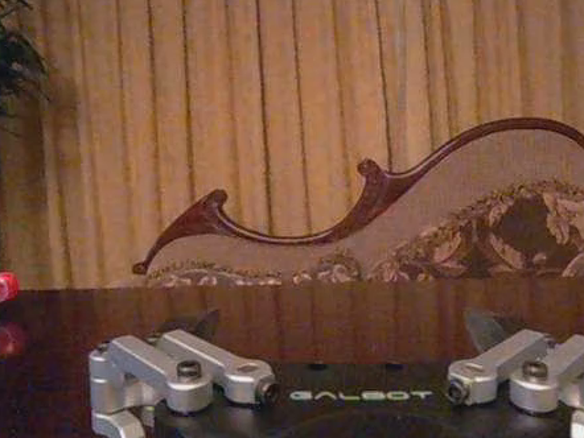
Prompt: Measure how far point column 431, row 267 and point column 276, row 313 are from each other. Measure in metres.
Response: Around 1.05 metres, point to point.

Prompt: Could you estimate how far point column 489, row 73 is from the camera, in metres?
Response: Estimated at 2.18 metres.

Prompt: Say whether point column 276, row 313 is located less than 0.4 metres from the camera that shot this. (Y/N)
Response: N

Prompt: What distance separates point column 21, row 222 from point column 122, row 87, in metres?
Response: It comes to 0.87 metres.

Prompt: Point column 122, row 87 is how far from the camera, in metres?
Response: Close to 2.51 metres.

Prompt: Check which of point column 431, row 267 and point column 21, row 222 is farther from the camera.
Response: My answer is point column 21, row 222.

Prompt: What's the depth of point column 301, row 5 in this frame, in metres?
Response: Point column 301, row 5 sits about 2.30 metres away.

